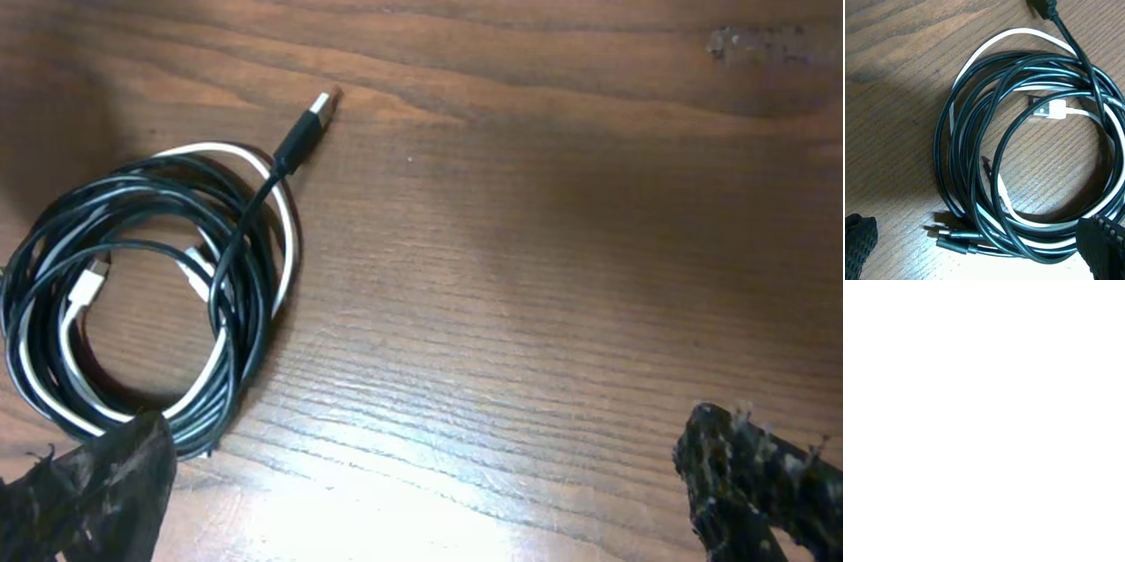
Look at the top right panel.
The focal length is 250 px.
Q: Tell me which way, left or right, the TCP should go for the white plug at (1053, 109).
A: Right, as far as I can tell.
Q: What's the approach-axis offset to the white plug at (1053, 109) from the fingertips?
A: I'd say 4.1 inches.
